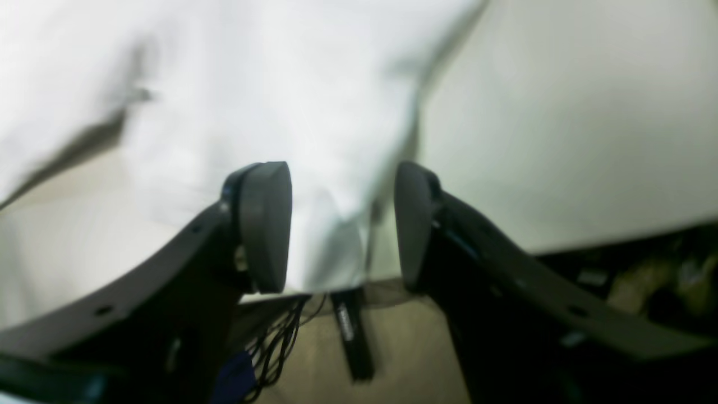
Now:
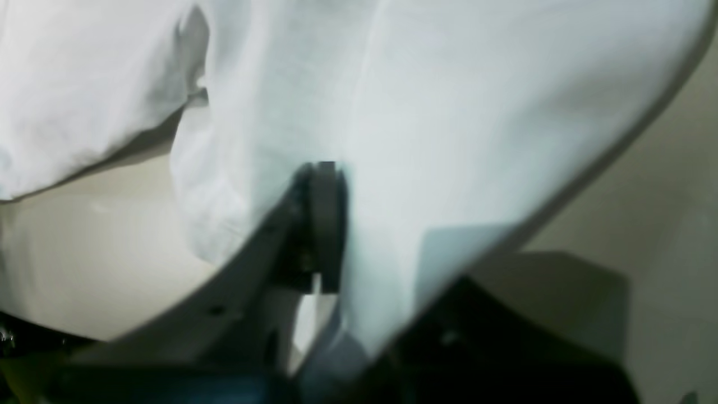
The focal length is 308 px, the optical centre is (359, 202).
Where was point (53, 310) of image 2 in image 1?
[16, 308]
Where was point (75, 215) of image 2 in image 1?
[34, 212]
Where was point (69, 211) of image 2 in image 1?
[28, 209]
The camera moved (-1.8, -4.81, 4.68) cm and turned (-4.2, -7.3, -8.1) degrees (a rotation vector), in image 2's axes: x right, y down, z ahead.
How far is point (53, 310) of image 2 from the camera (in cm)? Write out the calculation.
Same point in image 1: (16, 308)
Lens distortion: too large to triangulate
Depth by eye ≈ 20.9 cm
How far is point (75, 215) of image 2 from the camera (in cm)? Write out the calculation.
Same point in image 1: (34, 212)
Lens distortion: small
With the camera's turn undone = (34, 212) rotated by (4.2, 7.3, 8.1) degrees = (109, 151)
Shift in y = 151 - 215 = -64 px
Pixels from centre = 151 - 202 = -51 px
Depth = (focal length * move down - pixels from centre * move ahead) / shift = (308 * (-4.81) - (-51) * 4.68) / (-64) = (-1481.48 - (-238.68)) / (-64) = -1242.8 / (-64) = 19.4 cm
